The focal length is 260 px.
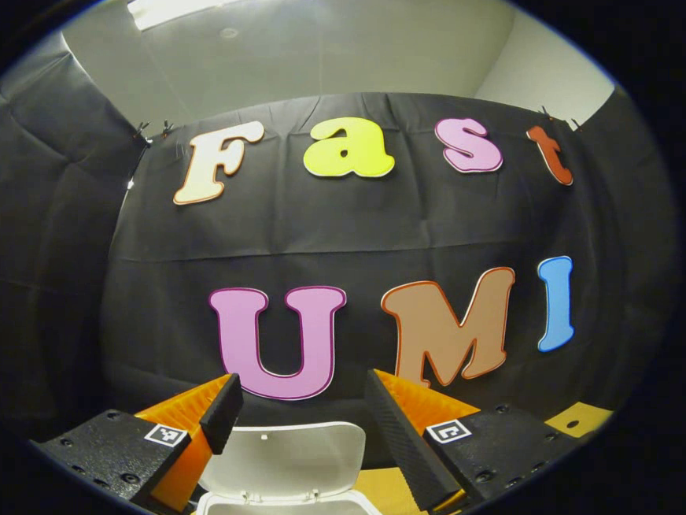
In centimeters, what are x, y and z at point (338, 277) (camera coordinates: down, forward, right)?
(4.5, 49.0, -0.8)

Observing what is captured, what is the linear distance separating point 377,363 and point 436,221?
0.355m

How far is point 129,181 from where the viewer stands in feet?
1.946

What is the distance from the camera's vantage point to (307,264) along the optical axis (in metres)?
0.499

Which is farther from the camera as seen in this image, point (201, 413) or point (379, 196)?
point (379, 196)

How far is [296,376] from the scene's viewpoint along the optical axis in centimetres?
45.3

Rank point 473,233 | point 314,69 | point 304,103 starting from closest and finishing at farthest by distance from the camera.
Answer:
point 473,233, point 304,103, point 314,69

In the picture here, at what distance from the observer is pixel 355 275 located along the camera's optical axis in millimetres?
490

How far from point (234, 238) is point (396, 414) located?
52.9 cm

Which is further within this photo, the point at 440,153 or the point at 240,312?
the point at 440,153

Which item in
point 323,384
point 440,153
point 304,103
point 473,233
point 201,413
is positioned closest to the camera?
point 201,413

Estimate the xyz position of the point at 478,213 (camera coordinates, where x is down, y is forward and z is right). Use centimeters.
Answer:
(-11.1, 51.1, 31.9)

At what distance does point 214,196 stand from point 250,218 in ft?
0.467

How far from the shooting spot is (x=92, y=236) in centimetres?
43.8

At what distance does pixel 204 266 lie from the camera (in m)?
0.511

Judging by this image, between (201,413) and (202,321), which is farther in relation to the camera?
(202,321)

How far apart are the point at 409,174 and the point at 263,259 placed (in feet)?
1.325

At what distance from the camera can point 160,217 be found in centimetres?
55.4

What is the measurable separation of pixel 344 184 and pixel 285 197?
14.1 cm

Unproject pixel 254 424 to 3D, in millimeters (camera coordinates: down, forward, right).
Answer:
(450, 435, -187)

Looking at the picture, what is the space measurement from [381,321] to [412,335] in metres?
0.070

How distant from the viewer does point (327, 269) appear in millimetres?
494

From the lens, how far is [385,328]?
1.511 ft
